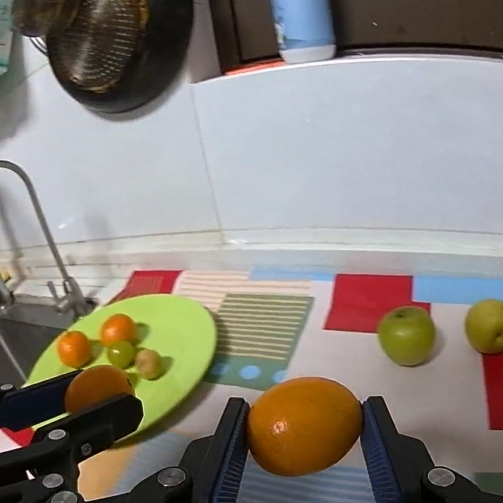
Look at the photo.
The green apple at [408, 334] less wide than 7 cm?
Yes.

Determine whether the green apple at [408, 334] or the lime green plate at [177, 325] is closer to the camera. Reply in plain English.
In the comparison between the green apple at [408, 334] and the lime green plate at [177, 325], the closer to the camera is the green apple.

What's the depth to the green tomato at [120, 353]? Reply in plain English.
From the viewpoint of this photo, the green tomato at [120, 353] is 33.0 cm away.

